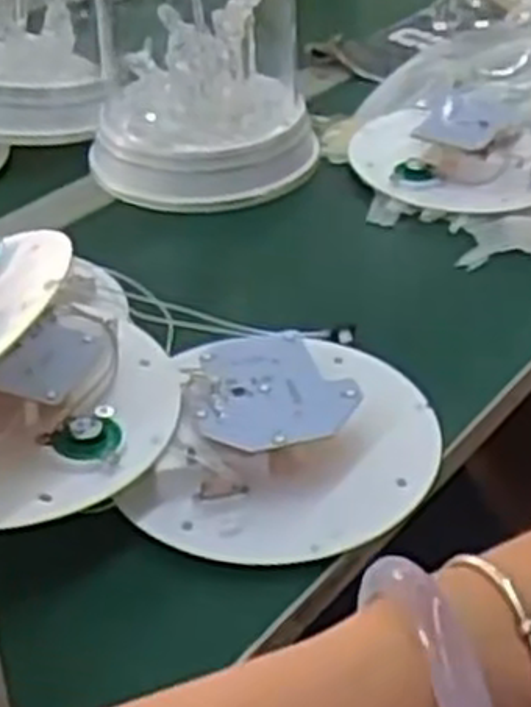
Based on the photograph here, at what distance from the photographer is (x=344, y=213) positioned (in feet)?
2.248

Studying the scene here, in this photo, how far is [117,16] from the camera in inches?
28.46

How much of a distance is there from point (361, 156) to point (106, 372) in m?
0.294

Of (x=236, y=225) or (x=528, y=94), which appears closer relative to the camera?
(x=236, y=225)

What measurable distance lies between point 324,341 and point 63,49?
13.44 inches

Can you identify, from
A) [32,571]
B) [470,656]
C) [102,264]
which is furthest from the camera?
[102,264]

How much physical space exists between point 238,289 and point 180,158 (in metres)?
0.096

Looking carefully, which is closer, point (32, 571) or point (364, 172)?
point (32, 571)

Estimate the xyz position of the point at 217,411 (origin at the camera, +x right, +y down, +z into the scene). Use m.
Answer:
(-0.020, 0.024, 0.487)

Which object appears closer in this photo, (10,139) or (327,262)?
(327,262)

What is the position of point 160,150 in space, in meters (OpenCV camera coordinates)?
(-0.065, -0.125, 0.679)

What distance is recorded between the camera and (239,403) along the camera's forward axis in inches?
19.30

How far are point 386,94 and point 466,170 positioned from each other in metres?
0.133

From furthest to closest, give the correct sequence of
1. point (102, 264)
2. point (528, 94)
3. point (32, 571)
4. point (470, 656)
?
point (528, 94) > point (102, 264) > point (32, 571) > point (470, 656)

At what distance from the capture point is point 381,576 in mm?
298

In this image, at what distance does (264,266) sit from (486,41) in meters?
0.288

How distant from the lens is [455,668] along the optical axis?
0.271 m

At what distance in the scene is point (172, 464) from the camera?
1.559 feet

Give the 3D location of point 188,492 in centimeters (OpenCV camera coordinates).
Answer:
(-3.2, 5.7, 47.3)

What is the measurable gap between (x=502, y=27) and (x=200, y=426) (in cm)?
47.1

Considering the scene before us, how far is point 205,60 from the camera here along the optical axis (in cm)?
67.7

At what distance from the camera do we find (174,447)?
1.576ft

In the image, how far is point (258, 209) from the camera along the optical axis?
69.0cm
